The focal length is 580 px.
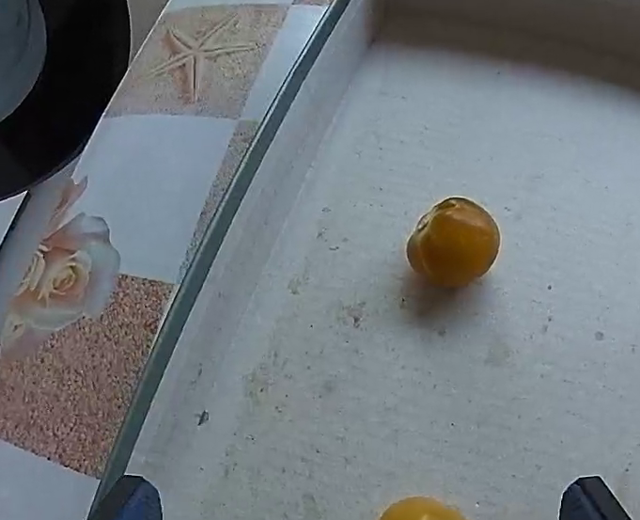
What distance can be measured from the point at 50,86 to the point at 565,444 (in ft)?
1.92

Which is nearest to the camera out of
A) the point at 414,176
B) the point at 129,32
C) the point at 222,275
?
the point at 222,275

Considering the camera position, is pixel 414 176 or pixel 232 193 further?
pixel 414 176

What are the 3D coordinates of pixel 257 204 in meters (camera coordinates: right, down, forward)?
(-0.017, -0.015, 0.153)

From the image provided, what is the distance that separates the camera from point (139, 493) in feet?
0.34

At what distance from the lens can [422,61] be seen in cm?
19.4

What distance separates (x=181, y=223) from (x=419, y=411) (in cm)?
9.6

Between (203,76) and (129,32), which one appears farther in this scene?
(129,32)

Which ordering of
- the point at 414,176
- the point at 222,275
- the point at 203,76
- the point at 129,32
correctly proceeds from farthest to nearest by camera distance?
the point at 129,32, the point at 203,76, the point at 414,176, the point at 222,275

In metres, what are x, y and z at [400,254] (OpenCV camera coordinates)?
(0.023, -0.002, 0.162)

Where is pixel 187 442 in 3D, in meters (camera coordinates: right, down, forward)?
(-0.035, 0.047, 0.145)

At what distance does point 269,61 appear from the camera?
0.690 ft

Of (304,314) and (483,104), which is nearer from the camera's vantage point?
(304,314)

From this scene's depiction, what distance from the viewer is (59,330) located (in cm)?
17.7

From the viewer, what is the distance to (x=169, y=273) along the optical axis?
0.579ft

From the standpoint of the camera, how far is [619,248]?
151mm

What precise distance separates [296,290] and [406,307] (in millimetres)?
32

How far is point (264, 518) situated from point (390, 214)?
0.09 m

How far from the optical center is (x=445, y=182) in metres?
0.17

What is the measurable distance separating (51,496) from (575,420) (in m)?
0.15

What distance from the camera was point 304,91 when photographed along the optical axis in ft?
0.53

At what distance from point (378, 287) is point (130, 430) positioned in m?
0.08

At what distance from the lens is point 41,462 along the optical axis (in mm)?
158
